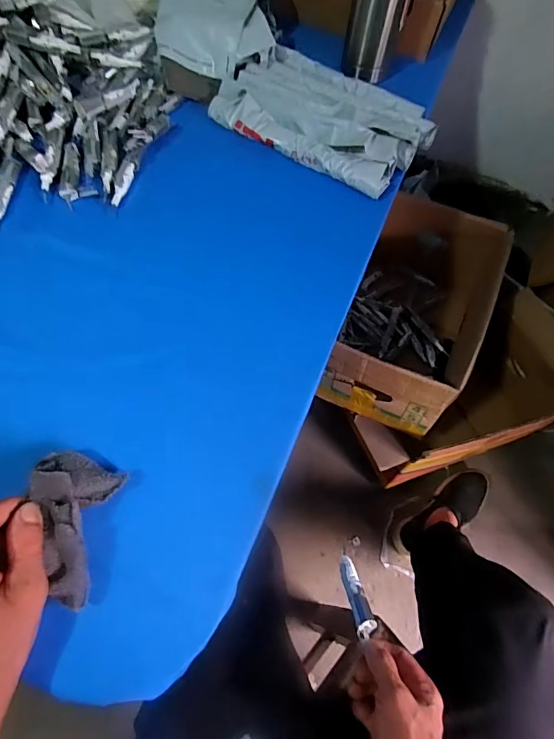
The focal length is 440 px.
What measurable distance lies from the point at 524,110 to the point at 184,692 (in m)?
1.219

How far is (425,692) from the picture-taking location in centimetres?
41.6

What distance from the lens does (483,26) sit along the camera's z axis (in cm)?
85.9

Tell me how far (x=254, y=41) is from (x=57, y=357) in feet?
1.693

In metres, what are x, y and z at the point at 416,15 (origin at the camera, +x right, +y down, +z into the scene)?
(0.216, -0.547, 0.677)

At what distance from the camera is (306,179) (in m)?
0.586

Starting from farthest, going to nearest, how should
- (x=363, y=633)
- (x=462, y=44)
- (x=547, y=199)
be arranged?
1. (x=547, y=199)
2. (x=462, y=44)
3. (x=363, y=633)

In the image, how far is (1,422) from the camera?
1.402ft

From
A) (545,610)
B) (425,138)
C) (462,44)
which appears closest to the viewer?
(545,610)

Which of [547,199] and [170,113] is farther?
[547,199]

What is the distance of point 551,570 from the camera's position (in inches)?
37.67

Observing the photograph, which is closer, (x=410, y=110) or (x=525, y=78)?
(x=410, y=110)

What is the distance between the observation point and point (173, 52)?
61.5 centimetres

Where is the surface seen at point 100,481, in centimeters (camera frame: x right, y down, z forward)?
(-15.3, 9.7, 37.9)

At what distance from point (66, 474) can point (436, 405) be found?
575 millimetres

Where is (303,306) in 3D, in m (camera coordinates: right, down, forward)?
(0.032, -0.078, 0.536)

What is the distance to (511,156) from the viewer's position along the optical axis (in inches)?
40.90

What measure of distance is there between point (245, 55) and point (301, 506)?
2.828 feet

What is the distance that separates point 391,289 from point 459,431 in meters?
0.399

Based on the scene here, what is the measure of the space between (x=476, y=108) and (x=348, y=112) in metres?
0.582

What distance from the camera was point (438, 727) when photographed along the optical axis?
39.4 cm

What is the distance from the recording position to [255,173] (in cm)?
59.0

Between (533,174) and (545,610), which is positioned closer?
(545,610)
